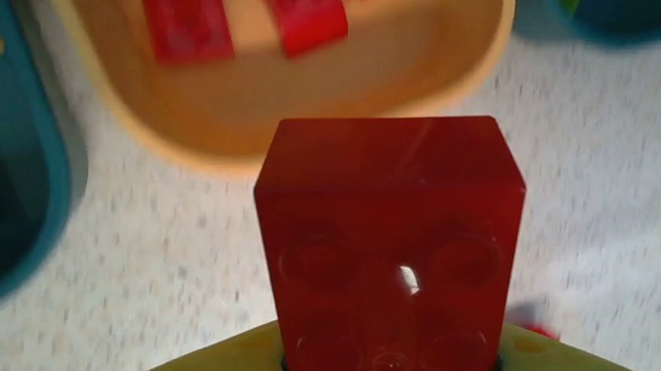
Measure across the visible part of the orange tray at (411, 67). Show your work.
Real size ≈ 16.0 cm
Edge pixels: (67, 29), (510, 29)
Size in pixels = 510 - 67 = 443 px
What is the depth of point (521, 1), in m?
0.213
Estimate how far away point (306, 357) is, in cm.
6.4
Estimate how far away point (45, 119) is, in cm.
15.1
